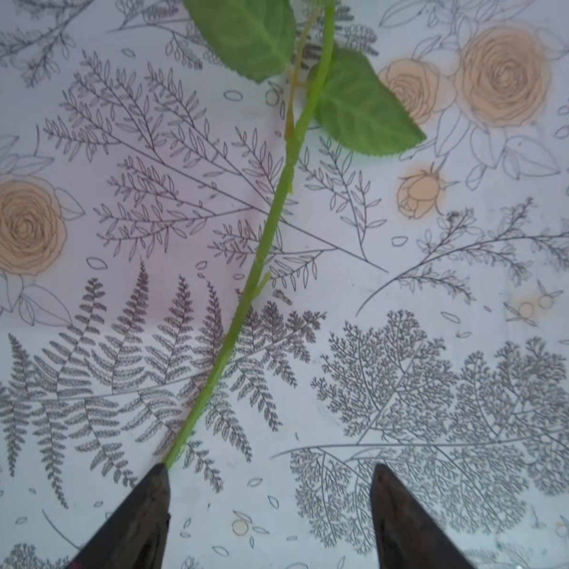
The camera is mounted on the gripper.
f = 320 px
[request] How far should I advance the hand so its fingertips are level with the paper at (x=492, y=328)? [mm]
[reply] 56 millimeters in the pointing direction.
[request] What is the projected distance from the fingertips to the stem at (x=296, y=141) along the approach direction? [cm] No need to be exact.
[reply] Looks like 8 centimeters.
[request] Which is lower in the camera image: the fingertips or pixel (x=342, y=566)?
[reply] In the camera image, pixel (x=342, y=566) appears lower than the fingertips.
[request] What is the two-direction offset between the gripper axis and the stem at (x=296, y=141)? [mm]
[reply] The gripper should go 12 millimeters right and 83 millimeters up.
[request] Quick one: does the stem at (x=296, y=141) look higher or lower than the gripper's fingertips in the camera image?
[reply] The stem at (x=296, y=141) is higher in the camera image.
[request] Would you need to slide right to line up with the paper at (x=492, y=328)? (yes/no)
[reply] Yes.
